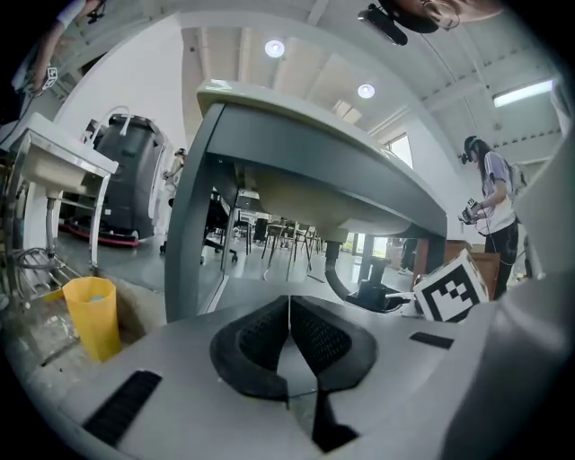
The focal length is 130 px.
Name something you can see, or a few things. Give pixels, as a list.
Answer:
- standing person (495, 197)

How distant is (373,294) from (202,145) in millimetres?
295

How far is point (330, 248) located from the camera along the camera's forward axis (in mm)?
378

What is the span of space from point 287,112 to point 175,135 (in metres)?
3.92

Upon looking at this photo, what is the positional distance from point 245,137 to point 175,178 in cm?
271.0

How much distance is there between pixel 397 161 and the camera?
0.20 meters

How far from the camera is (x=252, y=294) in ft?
1.24

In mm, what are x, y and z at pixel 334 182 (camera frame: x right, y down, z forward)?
(62, -62, 171)

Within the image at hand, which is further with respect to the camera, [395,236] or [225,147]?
[395,236]

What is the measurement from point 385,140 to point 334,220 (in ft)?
18.72

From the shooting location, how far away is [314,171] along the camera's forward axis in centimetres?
16.2

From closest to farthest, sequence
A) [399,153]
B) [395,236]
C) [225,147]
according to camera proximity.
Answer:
1. [225,147]
2. [395,236]
3. [399,153]

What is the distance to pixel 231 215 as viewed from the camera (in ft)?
1.50

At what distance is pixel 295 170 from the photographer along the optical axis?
0.508 ft

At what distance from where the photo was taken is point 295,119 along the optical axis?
5.86 inches

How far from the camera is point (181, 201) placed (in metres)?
0.11

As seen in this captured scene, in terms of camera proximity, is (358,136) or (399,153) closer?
(358,136)

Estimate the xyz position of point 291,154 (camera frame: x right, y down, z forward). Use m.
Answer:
(0.004, -0.090, 0.152)
